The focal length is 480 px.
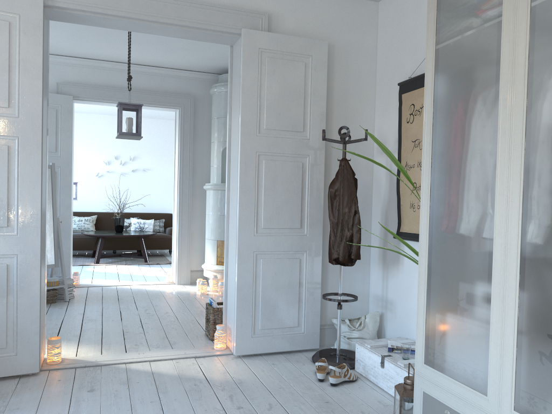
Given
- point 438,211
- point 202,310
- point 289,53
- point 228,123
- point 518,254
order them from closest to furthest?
point 518,254 → point 289,53 → point 228,123 → point 438,211 → point 202,310

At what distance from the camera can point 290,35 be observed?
11.4 feet

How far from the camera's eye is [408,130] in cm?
336

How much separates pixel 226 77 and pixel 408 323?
3995mm

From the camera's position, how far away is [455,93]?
461 centimetres

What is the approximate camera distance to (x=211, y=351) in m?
3.53

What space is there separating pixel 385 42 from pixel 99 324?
11.2 feet

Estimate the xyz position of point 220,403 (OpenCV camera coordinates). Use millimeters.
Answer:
(-310, 1053, 2682)

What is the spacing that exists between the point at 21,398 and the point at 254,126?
2219 mm

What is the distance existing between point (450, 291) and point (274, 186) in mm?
1985

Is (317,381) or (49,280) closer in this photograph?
(317,381)

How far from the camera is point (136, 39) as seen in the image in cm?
505

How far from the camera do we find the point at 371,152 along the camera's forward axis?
12.6 ft

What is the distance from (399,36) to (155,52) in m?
3.07

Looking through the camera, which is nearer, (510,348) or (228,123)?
(510,348)

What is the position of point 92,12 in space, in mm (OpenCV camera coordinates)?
(-1188, -1318, 3102)

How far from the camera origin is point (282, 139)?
349 cm

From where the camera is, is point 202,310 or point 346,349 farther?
point 202,310

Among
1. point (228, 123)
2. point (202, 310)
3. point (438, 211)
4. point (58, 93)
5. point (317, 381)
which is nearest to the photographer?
point (317, 381)

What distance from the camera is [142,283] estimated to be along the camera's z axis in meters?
6.30

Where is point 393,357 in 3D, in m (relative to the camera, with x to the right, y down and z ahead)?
(0.71, 0.87, 2.91)

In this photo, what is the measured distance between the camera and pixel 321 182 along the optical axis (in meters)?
3.61

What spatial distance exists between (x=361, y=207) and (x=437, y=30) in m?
2.48
